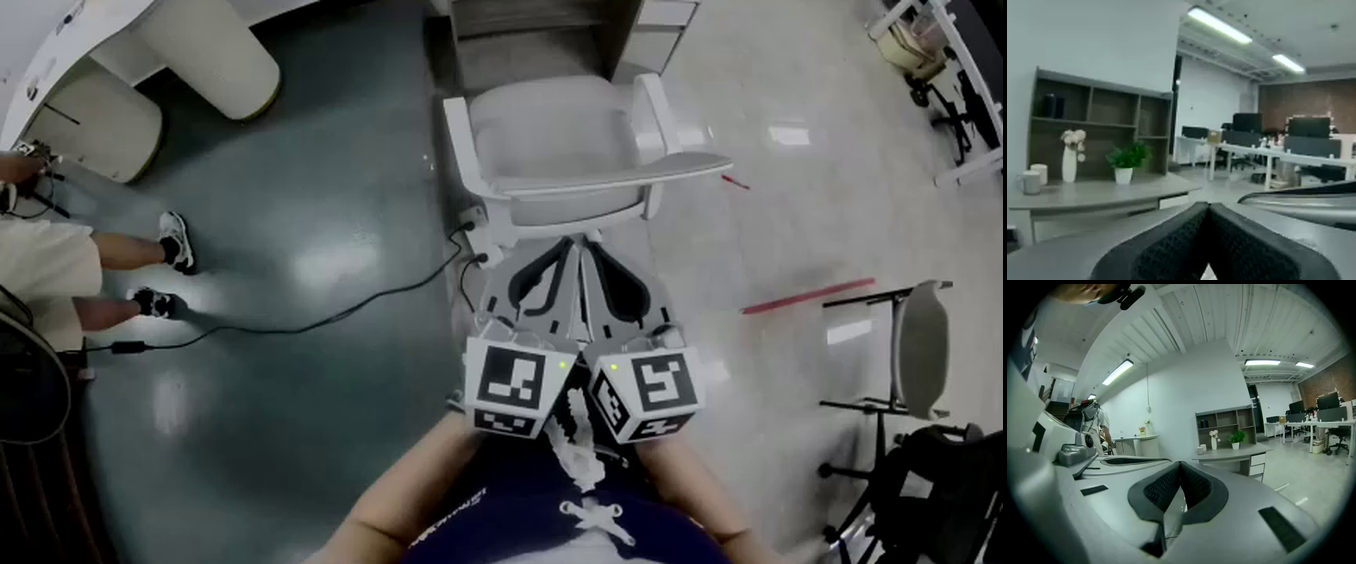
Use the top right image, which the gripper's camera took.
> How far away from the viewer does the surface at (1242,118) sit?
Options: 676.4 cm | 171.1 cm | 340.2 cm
340.2 cm
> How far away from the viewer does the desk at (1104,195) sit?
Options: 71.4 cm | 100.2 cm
100.2 cm
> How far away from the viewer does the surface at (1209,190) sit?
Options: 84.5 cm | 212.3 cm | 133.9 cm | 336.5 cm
336.5 cm
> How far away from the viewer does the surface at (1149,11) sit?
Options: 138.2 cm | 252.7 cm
138.2 cm
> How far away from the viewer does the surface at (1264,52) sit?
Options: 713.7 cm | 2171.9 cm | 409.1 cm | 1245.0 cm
409.1 cm
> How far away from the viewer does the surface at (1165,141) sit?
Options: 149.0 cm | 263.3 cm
149.0 cm
